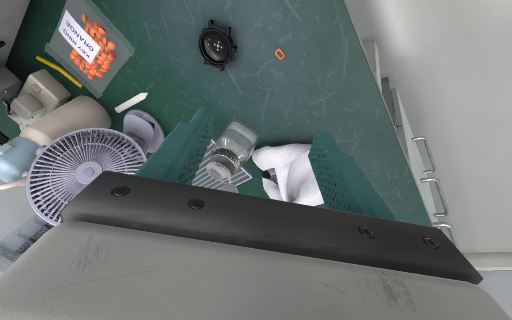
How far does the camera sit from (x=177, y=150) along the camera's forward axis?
0.113 metres

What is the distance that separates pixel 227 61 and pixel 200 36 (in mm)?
40

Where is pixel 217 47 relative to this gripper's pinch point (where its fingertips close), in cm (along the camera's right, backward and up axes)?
(-5.2, -10.8, 11.5)

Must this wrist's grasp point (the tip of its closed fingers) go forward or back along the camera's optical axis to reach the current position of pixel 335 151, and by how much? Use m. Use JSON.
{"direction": "back", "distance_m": 0.036}

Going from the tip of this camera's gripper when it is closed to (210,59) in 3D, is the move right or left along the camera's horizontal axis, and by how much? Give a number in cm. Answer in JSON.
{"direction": "left", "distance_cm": 6.2}

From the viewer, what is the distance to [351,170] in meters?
0.130

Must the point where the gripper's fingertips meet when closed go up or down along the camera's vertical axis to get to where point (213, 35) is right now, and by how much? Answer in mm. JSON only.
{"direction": "up", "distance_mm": 126}

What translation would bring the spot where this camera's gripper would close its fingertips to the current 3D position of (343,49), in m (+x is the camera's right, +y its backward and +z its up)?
(0.085, -0.070, 0.095)

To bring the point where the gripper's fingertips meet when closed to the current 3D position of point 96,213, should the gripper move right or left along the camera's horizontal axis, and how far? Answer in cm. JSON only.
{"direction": "left", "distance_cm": 4.4}

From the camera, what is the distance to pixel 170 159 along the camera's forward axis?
0.343ft

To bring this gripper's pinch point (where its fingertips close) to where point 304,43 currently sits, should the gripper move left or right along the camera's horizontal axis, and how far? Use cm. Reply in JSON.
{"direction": "right", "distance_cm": 4.6}

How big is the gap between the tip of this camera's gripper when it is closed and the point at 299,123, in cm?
15.9

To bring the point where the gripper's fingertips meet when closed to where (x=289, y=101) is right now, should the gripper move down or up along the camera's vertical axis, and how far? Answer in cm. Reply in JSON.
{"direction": "up", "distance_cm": 5.6}

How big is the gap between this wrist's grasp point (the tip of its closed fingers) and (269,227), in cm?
12.4

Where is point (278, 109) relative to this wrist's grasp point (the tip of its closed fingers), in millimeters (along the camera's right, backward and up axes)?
(24, -143, 48)

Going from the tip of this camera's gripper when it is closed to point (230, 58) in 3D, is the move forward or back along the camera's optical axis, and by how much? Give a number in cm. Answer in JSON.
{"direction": "forward", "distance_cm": 10.2}

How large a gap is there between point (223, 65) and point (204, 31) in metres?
0.041

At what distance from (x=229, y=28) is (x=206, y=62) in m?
0.052

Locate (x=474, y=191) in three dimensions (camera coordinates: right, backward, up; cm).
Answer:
(104.2, -116.5, -15.0)

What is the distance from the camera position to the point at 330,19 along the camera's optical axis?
0.790 feet
